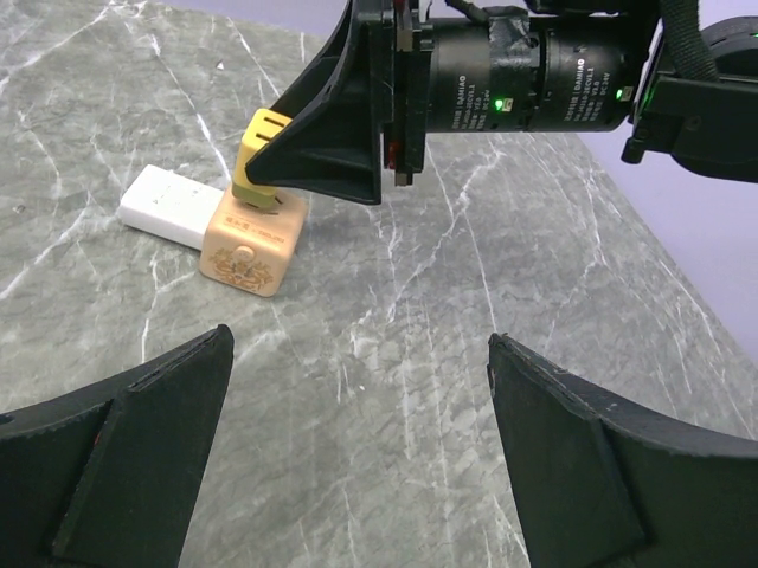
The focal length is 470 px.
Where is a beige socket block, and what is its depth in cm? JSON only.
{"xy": [249, 241], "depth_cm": 29.7}
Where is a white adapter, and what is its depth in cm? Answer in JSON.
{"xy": [164, 204], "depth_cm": 31.6}
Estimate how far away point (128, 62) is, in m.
0.414
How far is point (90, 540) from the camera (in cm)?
7.8
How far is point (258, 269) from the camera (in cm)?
31.3
